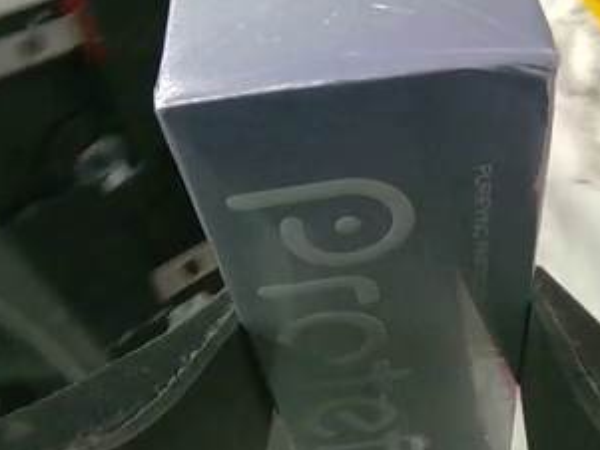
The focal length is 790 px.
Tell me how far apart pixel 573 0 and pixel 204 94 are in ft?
1.56

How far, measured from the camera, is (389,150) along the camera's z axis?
8.9cm

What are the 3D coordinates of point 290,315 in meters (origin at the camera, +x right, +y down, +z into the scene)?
(-0.001, 0.013, 0.115)

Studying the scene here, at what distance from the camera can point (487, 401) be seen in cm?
13.9

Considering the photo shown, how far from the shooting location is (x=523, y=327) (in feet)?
0.40

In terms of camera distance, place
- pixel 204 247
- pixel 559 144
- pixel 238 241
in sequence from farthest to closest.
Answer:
1. pixel 559 144
2. pixel 204 247
3. pixel 238 241

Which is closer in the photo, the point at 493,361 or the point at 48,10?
the point at 493,361

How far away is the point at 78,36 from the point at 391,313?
155 millimetres

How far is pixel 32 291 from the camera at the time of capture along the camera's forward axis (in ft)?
0.60

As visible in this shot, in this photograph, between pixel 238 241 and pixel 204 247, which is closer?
pixel 238 241

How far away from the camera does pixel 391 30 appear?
0.278 feet

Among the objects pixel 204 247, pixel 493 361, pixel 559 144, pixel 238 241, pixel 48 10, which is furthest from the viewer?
pixel 559 144

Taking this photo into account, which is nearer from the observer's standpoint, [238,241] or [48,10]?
[238,241]

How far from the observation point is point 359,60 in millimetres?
83

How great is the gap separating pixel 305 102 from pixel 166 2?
0.553 feet

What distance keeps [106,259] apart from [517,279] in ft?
0.50

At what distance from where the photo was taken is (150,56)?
0.24 metres

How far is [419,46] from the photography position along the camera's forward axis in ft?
0.27

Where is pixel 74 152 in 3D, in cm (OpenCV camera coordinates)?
(-6.3, -2.1, 23.6)

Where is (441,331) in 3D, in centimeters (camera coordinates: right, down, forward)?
(2.2, 1.6, 12.0)

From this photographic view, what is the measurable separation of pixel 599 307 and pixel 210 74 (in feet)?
1.10

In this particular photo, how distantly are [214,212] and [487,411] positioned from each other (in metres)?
0.07

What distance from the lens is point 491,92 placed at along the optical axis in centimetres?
8.2
